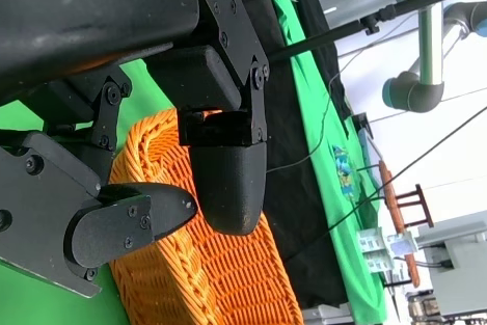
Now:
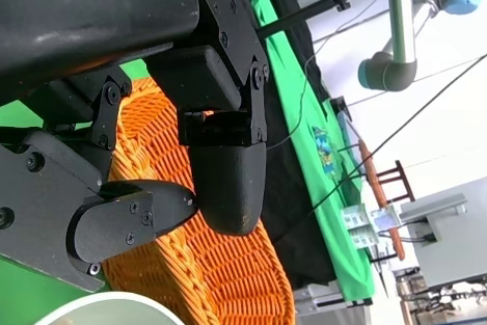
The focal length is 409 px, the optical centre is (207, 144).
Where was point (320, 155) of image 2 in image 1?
[339, 175]
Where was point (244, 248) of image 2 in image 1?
[258, 276]
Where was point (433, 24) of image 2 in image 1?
[463, 46]
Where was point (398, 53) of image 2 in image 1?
[425, 74]
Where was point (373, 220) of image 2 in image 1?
[389, 245]
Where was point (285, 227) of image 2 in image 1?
[298, 246]
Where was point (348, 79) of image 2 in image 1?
[372, 97]
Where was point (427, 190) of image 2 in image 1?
[446, 213]
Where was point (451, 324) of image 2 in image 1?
out of view
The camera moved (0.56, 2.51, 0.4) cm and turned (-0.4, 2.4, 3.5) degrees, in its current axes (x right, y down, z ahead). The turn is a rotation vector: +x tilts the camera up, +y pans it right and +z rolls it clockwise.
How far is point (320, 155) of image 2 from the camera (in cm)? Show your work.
In image 1: (339, 175)
Lens distortion: small
Corrected for the turn = (339, 175) rotated by (0.4, -2.4, -3.5) degrees = (322, 164)
Parallax in y = 164 - 155 = 9 px, too small to triangulate
Depth by eye ≈ 101.1 cm
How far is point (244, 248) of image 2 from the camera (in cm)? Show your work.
In image 1: (258, 276)
Lens distortion: small
Corrected for the turn = (258, 276) rotated by (0.4, -2.4, -3.5) degrees = (248, 269)
Parallax in y = 269 - 248 = 21 px
Pixels from centre = 269 - 144 = 125 px
Depth = (focal length × move down - pixels from centre × move ahead) / parallax = (409 × 2.51 - 125 × 0.4) / 21 = (1026.59 - 50) / 21 = 976.59 / 21 = 46.5 cm
